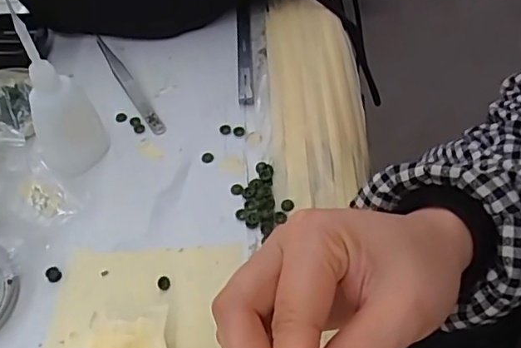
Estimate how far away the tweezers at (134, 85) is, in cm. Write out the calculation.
Edges: (98, 36), (162, 134)
Actual span across the line of sight ≈ 9.4 cm
Span in pixels = √((162 - 98)² + (134 - 36)²) = 117 px
Focal length ≈ 530 px
Depth = focal length × actual span / span in pixels = 530 × 9.4 / 117 = 42.6 cm
